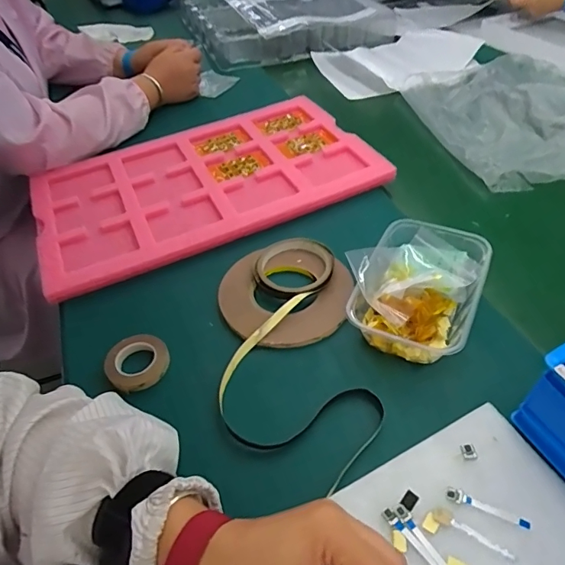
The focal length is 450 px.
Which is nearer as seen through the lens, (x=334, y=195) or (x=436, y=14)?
(x=334, y=195)

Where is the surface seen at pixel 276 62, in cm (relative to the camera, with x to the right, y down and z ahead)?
(-1.5, -50.2, 101.9)

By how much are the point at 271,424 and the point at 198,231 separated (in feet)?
0.923

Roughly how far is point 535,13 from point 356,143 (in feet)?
2.264

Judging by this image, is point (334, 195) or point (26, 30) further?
point (26, 30)

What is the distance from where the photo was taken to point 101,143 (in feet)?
2.518

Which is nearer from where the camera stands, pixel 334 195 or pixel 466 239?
pixel 466 239

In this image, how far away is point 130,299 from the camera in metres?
0.551

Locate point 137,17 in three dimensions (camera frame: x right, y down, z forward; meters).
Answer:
(-0.515, -0.945, 1.593)

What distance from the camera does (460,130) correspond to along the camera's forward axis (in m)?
0.728

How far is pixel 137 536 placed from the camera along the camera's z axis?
278 mm

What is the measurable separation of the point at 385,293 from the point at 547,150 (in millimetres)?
463

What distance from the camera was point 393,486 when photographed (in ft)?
1.175

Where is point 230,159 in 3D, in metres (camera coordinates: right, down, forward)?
(-0.084, -0.197, 0.720)

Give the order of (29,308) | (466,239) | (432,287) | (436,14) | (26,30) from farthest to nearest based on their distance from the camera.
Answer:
(436,14), (26,30), (29,308), (466,239), (432,287)

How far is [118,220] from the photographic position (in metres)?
0.627

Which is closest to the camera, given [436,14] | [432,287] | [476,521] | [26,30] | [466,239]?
[476,521]

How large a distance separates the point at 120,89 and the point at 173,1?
814 mm

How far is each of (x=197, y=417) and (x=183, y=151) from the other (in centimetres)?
50.1

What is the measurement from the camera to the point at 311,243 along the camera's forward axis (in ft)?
1.812

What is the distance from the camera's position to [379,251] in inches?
19.35

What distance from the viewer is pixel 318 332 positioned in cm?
47.5

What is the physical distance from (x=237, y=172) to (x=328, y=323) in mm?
335
